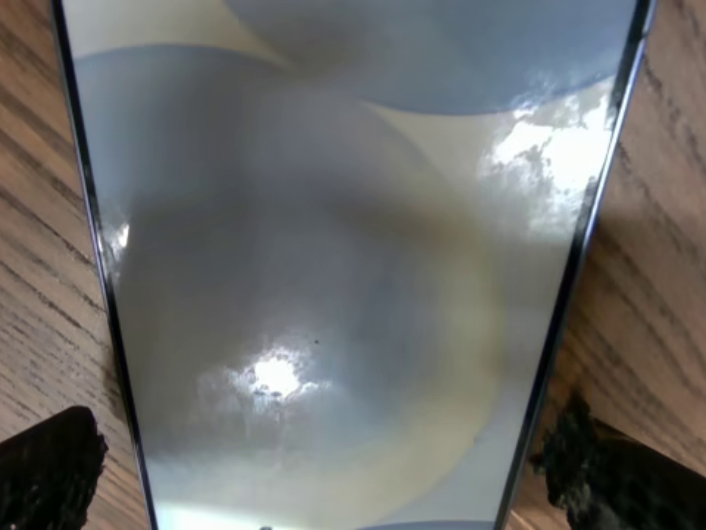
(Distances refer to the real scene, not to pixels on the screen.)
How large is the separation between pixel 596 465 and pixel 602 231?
42 mm

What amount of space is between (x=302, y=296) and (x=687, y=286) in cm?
6.5

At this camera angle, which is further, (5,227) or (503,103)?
(5,227)

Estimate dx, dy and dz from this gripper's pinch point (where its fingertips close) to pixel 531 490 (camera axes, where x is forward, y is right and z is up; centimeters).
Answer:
(1.0, 4.3, -1.5)

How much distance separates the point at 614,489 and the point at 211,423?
0.232 ft

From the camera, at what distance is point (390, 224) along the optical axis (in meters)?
0.069

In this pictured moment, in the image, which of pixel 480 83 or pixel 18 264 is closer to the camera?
pixel 480 83

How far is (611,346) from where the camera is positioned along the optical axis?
0.088 metres

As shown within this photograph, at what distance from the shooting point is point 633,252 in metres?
0.081

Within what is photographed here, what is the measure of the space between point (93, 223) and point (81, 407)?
0.039 m

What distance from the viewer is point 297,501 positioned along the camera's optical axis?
9.5cm

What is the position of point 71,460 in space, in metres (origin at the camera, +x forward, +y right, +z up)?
(0.084, -0.051, -0.036)

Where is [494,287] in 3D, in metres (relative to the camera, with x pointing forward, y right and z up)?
(0.073, 0.021, -0.003)

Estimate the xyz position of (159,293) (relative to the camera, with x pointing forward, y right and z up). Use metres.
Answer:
(0.077, -0.032, -0.005)

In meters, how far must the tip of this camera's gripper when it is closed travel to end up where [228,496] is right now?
0.024

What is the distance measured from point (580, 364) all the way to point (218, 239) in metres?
0.069

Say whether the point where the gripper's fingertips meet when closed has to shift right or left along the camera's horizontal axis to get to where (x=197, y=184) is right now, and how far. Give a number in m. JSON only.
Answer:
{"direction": "left", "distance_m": 0.018}

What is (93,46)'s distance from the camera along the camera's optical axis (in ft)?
0.204

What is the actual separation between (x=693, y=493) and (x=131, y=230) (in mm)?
88

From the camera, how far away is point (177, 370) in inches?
3.26

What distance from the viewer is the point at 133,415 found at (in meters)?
0.090

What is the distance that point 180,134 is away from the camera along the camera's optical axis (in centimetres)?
6.6

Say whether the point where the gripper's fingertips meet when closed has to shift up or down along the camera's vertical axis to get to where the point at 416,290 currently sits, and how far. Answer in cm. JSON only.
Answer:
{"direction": "up", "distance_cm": 3.0}

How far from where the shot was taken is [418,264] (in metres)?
0.072
